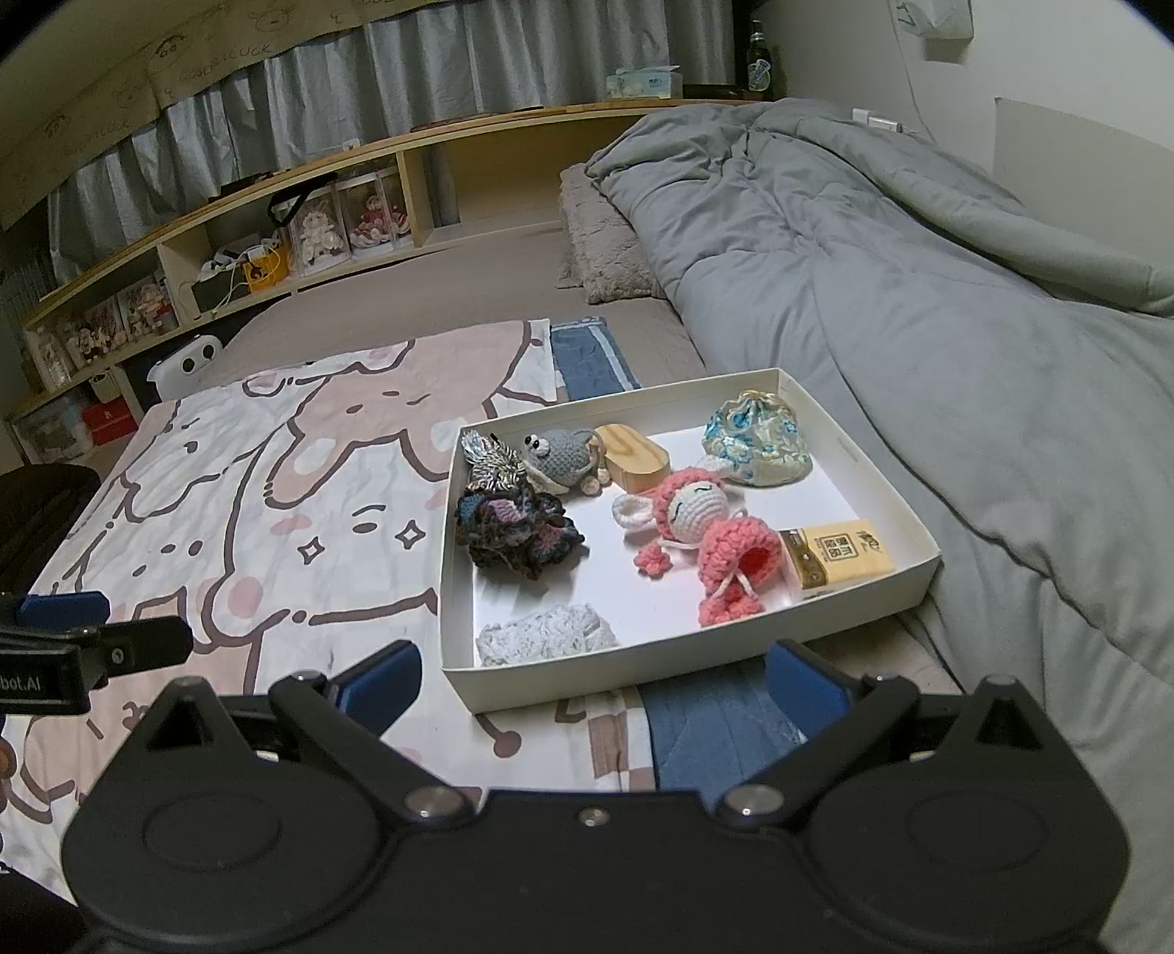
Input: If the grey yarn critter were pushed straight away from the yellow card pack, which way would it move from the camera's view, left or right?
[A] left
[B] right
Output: [A] left
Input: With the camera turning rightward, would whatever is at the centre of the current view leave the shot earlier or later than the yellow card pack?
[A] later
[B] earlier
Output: [B] earlier
